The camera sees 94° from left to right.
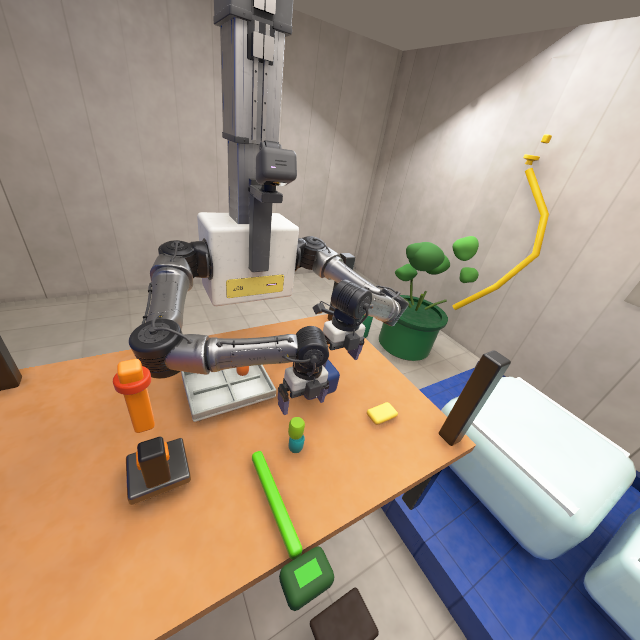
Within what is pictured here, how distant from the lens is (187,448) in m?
0.808

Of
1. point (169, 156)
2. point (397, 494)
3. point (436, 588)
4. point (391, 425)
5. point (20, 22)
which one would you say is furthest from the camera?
point (169, 156)

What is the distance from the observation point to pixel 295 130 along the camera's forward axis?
286.8 cm

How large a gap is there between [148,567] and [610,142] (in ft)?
9.554

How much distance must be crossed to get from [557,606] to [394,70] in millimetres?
4116

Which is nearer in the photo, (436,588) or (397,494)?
(397,494)

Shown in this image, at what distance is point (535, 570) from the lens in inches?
49.18

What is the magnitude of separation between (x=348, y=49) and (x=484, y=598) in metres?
3.910

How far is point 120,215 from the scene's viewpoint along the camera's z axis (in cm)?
254.3

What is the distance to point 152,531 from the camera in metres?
0.641

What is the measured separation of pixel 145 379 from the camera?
510mm

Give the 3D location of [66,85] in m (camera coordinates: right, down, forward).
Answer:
(-1.717, -1.588, 2.010)

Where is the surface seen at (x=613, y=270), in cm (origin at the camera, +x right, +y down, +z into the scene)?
(187.6, -31.6, 189.7)

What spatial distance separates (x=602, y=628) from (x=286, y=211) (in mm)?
3494

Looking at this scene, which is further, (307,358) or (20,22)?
(20,22)

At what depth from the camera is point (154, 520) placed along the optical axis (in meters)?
0.659

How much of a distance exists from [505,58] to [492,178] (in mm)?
823

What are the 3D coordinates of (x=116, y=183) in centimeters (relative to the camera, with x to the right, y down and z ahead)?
(-165.7, -111.1, 241.6)

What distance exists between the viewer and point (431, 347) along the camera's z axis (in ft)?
8.523

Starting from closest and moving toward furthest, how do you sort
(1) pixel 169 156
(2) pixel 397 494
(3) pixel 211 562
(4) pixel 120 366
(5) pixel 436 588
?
(4) pixel 120 366, (3) pixel 211 562, (2) pixel 397 494, (5) pixel 436 588, (1) pixel 169 156

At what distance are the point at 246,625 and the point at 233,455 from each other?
0.821 meters

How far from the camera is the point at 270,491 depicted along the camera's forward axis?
0.717 meters

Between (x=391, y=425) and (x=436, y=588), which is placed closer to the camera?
(x=391, y=425)
